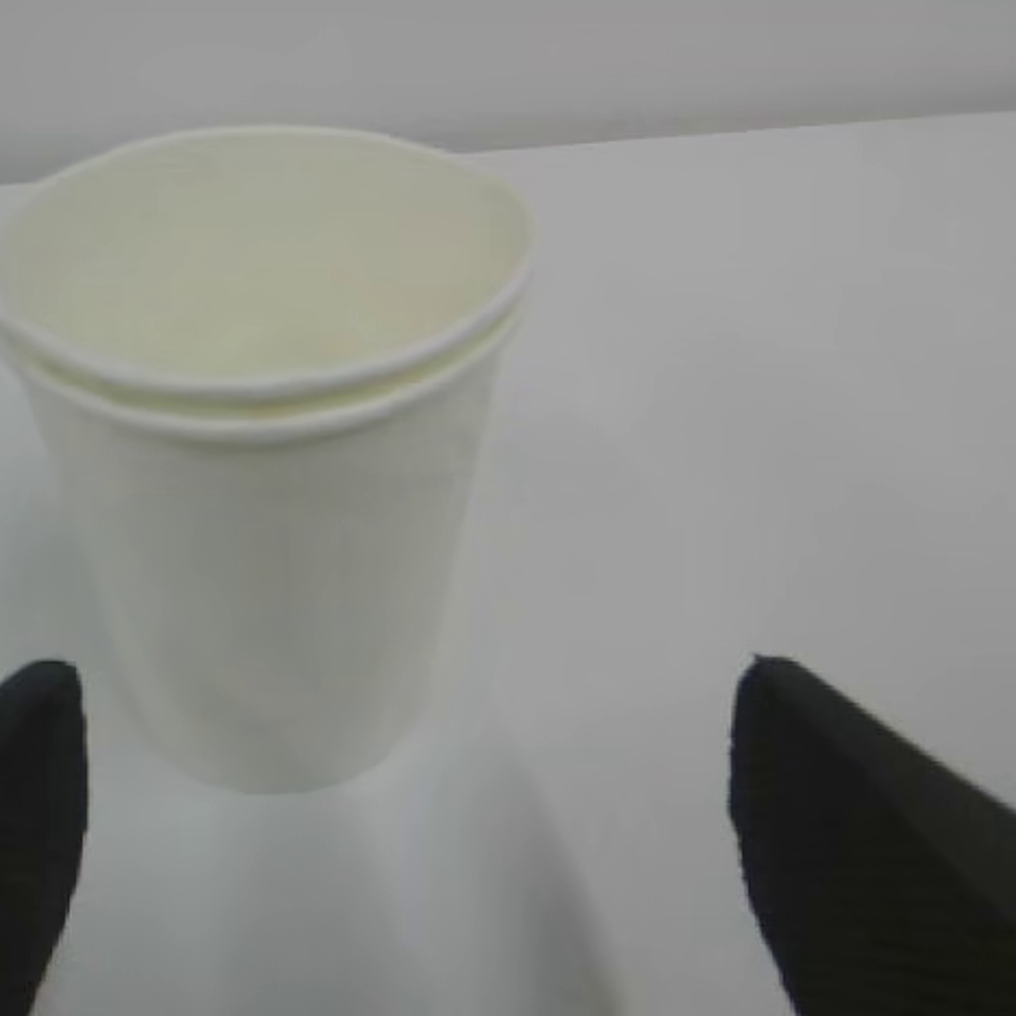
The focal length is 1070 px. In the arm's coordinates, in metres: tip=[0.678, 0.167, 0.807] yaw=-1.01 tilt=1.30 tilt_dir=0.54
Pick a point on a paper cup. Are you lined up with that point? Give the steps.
Paper cup: at (262, 386)
Where the gripper would land if lowered vertically: (380, 989)
Error right in the picture ≈ -0.021 m
Error up in the picture ≈ 0.024 m
Picture right, in the arm's axes = (cos(yaw), sin(yaw)) = (cos(-1.01), sin(-1.01)) = (0.532, -0.847)
Picture up, in the arm's axes = (-sin(yaw), cos(yaw)) = (0.847, 0.532)
Move = error right * picture right + error up * picture up = -0.021 * (0.532, -0.847) + 0.024 * (0.847, 0.532) = (0.009, 0.031) m
Target = tip + move = (0.678, 0.167) + (0.009, 0.031) = (0.687, 0.198) m
Length of the move = sqrt(0.009^2 + 0.031^2) = 0.032 m
Lined up (within 0.02 m)? 0.032 >= 0.02, so no
